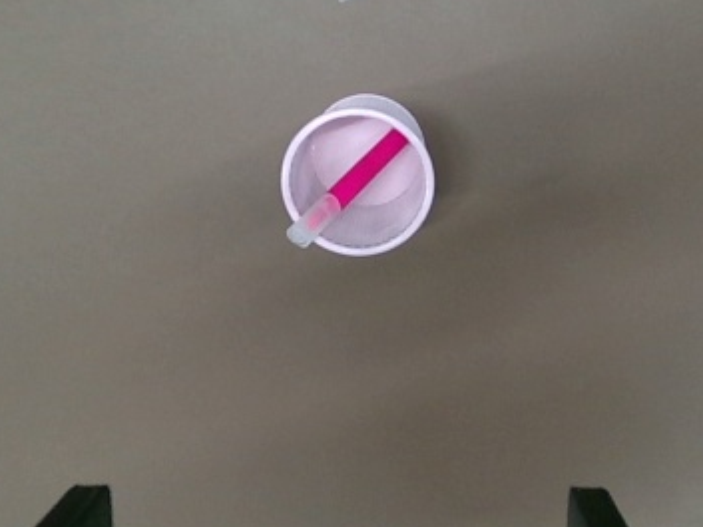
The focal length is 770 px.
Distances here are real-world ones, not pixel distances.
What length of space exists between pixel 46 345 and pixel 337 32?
0.33 m

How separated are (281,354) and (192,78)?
21.6 centimetres

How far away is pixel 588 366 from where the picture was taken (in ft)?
1.91

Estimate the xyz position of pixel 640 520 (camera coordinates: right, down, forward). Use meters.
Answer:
(0.234, 0.208, 0.625)

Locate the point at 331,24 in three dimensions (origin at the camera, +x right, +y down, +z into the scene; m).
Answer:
(-0.013, -0.161, 0.511)

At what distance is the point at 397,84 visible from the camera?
0.52 m

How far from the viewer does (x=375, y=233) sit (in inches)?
19.03

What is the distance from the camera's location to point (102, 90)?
53.8 centimetres

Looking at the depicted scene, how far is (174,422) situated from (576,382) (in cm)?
31.5

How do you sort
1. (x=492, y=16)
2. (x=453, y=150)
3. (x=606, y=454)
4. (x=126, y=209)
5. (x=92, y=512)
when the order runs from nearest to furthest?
(x=92, y=512) → (x=492, y=16) → (x=453, y=150) → (x=126, y=209) → (x=606, y=454)

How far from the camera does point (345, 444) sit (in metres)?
0.62

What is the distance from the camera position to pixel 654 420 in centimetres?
59.3

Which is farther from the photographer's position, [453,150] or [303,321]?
[303,321]

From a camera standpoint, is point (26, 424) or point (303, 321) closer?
point (303, 321)

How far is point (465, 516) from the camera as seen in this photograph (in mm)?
636

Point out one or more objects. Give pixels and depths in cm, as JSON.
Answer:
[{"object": "cup", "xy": [421, 199], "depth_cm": 46.3}, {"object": "marker", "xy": [371, 172], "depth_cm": 48.4}]

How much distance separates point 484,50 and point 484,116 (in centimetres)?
4.5

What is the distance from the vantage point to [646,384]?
58.4 cm
